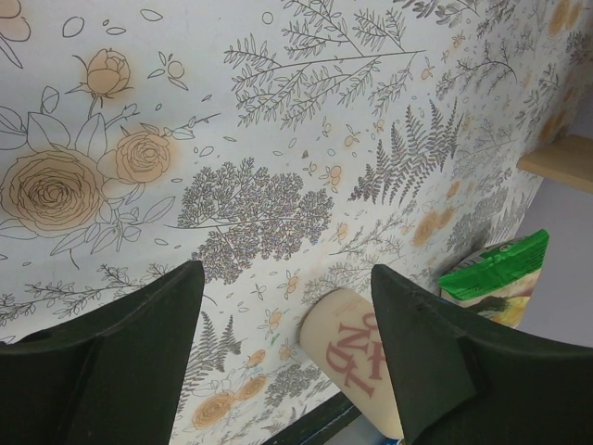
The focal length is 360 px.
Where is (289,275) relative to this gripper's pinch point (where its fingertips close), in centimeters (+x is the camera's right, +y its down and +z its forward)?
(0.2, 2.2, 14.5)

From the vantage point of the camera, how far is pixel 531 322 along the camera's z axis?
753 millimetres

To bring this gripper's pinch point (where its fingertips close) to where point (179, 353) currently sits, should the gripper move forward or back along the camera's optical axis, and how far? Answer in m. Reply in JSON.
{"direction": "back", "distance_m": 0.030}

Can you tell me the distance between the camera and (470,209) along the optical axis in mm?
477

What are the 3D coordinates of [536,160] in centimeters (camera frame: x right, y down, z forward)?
(34.8, -9.1, 50.5)

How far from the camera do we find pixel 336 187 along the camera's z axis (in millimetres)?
280

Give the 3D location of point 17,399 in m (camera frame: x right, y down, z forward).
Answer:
(-0.040, 0.026, 0.053)

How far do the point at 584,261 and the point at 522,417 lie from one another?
0.777 metres

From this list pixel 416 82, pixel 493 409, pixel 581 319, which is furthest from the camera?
pixel 581 319

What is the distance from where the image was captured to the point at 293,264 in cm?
29.0

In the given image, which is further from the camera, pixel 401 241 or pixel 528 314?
pixel 528 314

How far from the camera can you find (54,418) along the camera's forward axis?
6.0 cm

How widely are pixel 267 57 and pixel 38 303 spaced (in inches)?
6.69

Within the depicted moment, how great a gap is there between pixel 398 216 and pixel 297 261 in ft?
0.427

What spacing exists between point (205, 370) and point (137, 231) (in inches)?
5.65

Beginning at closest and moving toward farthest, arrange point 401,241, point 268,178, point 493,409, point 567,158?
point 493,409 < point 268,178 < point 401,241 < point 567,158

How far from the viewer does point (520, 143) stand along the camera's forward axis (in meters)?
0.480

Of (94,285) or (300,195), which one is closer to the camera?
(94,285)

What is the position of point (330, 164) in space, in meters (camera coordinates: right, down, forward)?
(0.030, -0.044, 0.263)

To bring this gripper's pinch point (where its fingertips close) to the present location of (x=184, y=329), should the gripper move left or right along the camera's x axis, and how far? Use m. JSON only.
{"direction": "left", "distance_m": 0.035}

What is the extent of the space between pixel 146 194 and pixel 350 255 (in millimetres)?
205

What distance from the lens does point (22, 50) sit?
0.427 feet

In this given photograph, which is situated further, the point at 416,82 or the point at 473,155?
the point at 473,155

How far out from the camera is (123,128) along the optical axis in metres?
0.164

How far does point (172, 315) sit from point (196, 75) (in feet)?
0.386

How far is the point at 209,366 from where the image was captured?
284 mm

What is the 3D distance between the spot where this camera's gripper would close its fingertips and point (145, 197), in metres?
0.087
